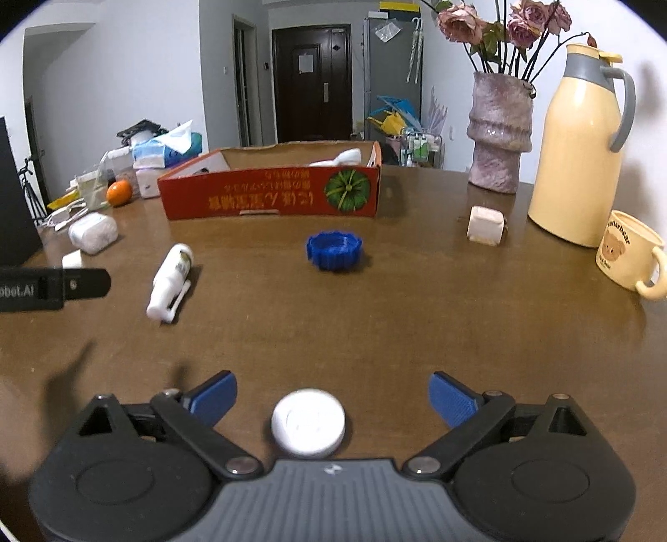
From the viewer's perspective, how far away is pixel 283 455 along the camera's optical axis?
0.499ft

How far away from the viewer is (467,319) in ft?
0.78

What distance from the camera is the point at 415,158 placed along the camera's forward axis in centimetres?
182.8

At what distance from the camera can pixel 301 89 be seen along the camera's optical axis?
152.28 inches

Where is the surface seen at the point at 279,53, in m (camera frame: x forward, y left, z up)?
(3.491, 0.832, 3.706)

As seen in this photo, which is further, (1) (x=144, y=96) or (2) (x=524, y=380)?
(1) (x=144, y=96)

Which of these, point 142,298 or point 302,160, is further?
point 302,160

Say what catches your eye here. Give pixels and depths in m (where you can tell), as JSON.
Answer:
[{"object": "round white lid", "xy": [308, 421], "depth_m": 0.158}, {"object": "blue ribbed cap", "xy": [333, 249]}, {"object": "white charger plug", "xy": [485, 225], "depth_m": 0.330}]

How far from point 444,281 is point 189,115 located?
2.98 meters

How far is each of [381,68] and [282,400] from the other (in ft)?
10.35

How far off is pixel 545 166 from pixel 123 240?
2.136ft

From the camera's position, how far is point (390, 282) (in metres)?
0.28

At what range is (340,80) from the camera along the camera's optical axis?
12.298 ft

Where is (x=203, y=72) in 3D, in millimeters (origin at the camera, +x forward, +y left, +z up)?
(2071, 1196, 2086)

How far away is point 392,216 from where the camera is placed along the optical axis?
40.3 centimetres

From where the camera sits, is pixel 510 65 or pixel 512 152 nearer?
pixel 510 65

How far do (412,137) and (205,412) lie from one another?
81.48 inches

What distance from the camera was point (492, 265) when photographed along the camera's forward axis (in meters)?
0.30
